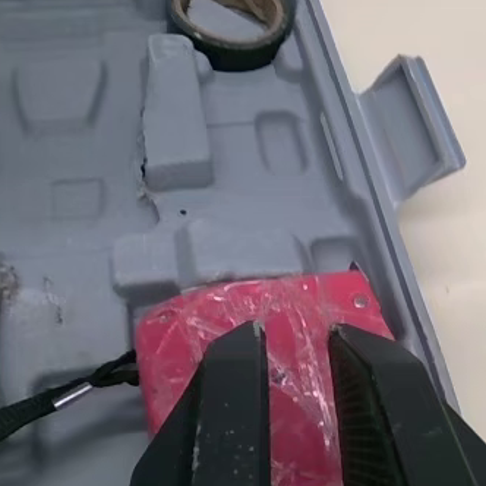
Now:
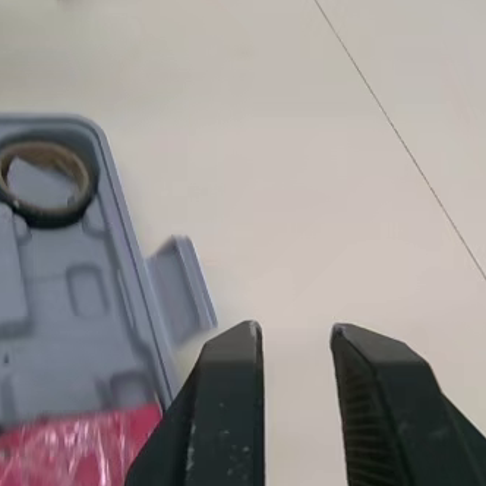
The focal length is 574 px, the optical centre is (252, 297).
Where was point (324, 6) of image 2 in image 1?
out of view
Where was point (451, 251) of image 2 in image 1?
out of view
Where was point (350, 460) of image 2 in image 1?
on the gripper
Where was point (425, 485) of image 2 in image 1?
on the gripper
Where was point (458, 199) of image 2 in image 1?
out of view
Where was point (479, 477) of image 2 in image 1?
on the gripper
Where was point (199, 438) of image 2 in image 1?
on the gripper
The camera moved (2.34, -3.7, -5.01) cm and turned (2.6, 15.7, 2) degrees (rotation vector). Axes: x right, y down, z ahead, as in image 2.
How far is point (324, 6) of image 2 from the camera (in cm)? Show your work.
Match in image 1: out of view, so can't triangulate
Depth ≈ 40.6 cm
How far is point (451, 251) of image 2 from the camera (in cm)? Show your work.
Match in image 1: out of view, so can't triangulate
Depth ≈ 32.0 cm
